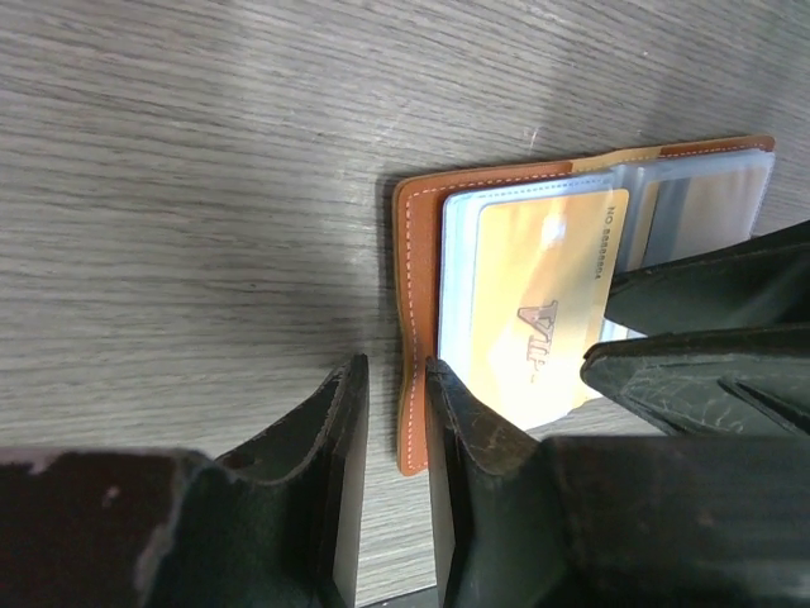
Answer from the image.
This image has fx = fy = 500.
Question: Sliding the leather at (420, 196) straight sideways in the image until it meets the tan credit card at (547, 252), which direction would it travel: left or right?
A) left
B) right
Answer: B

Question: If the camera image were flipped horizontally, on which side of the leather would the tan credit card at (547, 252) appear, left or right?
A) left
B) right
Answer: A

